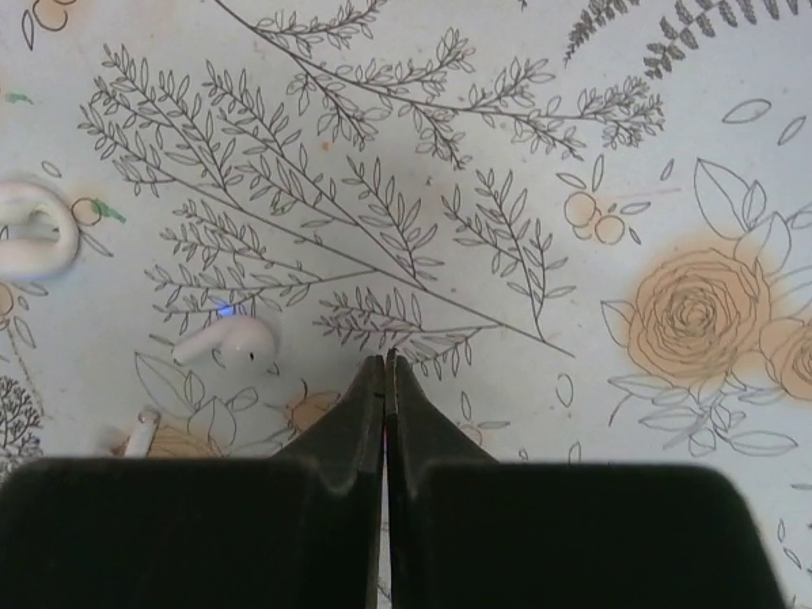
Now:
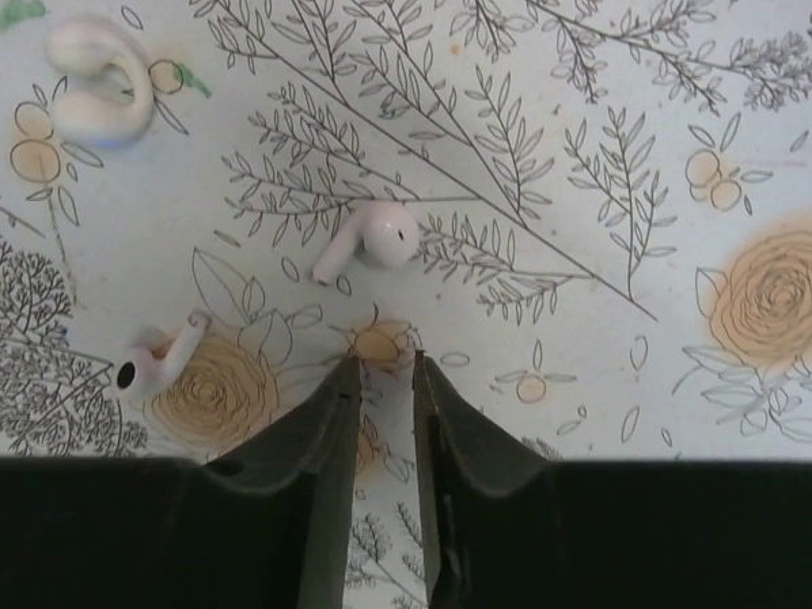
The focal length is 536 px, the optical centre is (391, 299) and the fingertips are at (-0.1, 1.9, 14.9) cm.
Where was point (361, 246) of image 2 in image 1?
[278, 330]
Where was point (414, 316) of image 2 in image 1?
[340, 385]
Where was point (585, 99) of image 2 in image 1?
[453, 167]
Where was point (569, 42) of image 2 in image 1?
[425, 121]
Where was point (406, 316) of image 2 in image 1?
[333, 386]
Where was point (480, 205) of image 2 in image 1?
[378, 277]
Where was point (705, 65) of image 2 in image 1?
[557, 119]
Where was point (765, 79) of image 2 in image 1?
[617, 121]
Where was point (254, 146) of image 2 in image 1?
[169, 257]
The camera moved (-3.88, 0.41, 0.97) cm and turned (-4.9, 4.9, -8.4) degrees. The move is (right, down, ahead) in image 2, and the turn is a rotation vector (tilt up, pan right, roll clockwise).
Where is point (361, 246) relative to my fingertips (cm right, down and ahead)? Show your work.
Match in image 1: (278, 330)
Lens distortion: small
Without the rotation = (278, 330) rotated by (4.9, -4.9, 8.4) degrees = (229, 264)
Parallax in x = 229 - 361 = -132 px
Pixels from centre = 229 - 391 = -162 px
Depth = (focal length × move right - pixels from centre × move ahead) / parallax = (536 × (-3.88) - (-162) × 0.97) / (-132) = (-2079.68 - (-157.14)) / (-132) = -1922.54 / (-132) = 14.6 cm
Right of the camera = (x - centre x) × depth / focal length = (361 - 391) × 14.6 / 536 = -0.8 cm
Down from the camera = (y - centre y) × depth / focal length = (246 - 299) × 14.6 / 536 = -1.4 cm
From the fingertips = (right, down, depth) - fingertips = (-0.8, -1.4, 14.6) - (-0.1, 1.9, 14.9) = (-0.7, -3.3, -0.3) cm
Between the fingers? no
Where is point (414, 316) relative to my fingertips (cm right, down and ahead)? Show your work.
Match in image 1: (340, 385)
Lens distortion: small
Without the rotation = (340, 385) rotated by (4.9, -4.9, 8.4) degrees = (285, 328)
Parallax in x = 285 - 414 = -129 px
Pixels from centre = 285 - 391 = -106 px
Depth = (focal length × move right - pixels from centre × move ahead) / parallax = (536 × (-3.88) - (-106) × 0.97) / (-129) = (-2079.68 - (-102.82)) / (-129) = -1976.86 / (-129) = 15.3 cm
Right of the camera = (x - centre x) × depth / focal length = (414 - 391) × 15.3 / 536 = 0.7 cm
Down from the camera = (y - centre y) × depth / focal length = (316 - 299) × 15.3 / 536 = 0.5 cm
From the fingertips = (right, down, depth) - fingertips = (0.7, 0.5, 15.3) - (-0.1, 1.9, 14.9) = (0.8, -1.4, 0.4) cm
Between the fingers? maybe
